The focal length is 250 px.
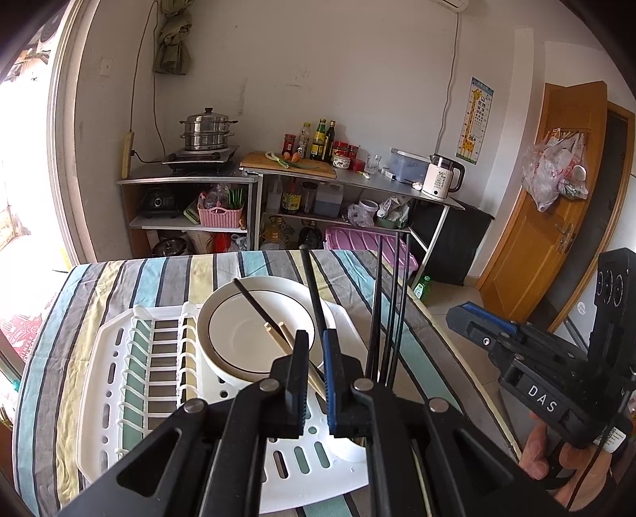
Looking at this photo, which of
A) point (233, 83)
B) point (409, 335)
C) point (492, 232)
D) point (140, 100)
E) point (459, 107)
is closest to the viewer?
point (409, 335)

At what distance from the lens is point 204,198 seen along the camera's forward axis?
3.502 ft

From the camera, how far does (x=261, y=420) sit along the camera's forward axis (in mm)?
64

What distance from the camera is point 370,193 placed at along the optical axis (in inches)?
60.99

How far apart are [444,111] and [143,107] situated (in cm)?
183.8

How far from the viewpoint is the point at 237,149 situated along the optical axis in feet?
4.217

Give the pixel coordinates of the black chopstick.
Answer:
(312, 288)

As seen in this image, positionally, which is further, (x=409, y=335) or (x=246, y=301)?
(x=409, y=335)

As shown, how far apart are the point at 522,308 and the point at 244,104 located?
6.858 ft

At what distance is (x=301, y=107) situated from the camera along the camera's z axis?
3.902ft

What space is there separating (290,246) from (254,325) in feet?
4.232

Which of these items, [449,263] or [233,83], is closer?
[233,83]

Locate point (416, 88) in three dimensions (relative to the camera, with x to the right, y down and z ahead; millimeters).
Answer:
(656, -1180, 1129)

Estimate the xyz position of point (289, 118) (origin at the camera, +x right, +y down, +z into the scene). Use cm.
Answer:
(-14.4, -90.9, 122.2)

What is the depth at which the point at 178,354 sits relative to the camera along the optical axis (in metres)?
0.271

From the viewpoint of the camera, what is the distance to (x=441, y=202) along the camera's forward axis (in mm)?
1119

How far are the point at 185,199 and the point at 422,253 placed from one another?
4.656ft

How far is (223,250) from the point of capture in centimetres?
138.4

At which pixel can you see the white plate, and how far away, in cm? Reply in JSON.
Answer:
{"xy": [223, 314], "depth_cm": 26.4}

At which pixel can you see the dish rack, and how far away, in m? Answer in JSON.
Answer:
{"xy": [131, 381], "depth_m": 0.216}
